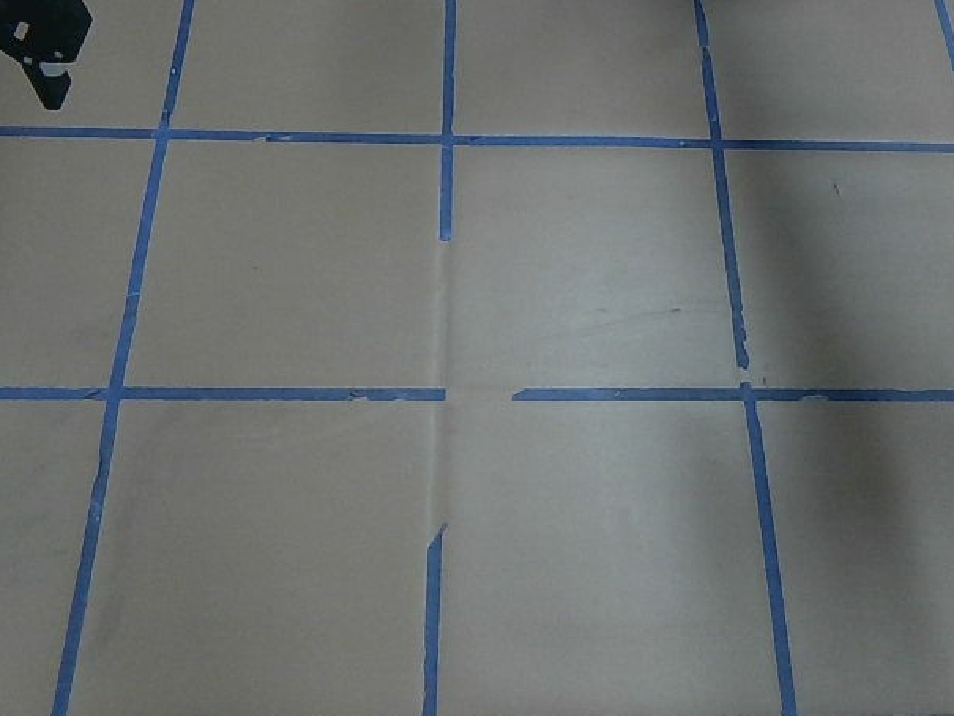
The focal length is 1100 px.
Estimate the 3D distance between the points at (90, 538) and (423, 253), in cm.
32.8
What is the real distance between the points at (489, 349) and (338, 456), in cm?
14.2
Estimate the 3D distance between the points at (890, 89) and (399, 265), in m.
0.49
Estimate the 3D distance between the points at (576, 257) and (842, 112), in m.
0.29
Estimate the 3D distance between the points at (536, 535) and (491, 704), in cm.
11.9
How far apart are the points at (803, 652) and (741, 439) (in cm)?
15.7
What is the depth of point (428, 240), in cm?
91.8
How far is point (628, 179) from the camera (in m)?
0.96
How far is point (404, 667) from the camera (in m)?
0.75
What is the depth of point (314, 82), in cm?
99.6
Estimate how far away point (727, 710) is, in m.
0.75
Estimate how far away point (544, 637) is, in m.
0.77
